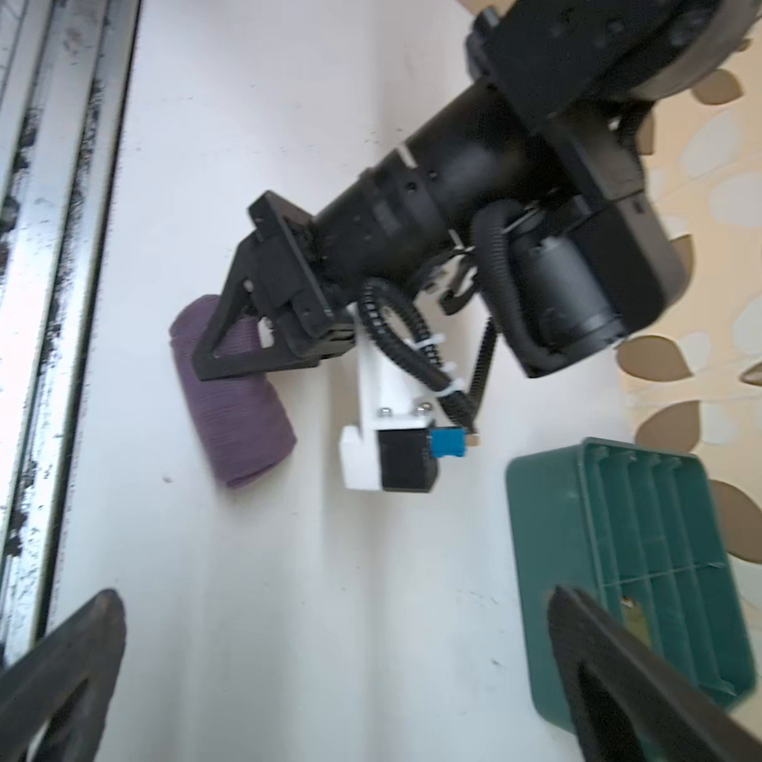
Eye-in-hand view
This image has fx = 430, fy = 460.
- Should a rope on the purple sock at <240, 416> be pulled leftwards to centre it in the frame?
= no
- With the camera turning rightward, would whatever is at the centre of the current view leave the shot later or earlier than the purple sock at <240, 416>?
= later
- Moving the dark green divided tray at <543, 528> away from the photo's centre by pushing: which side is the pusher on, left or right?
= left
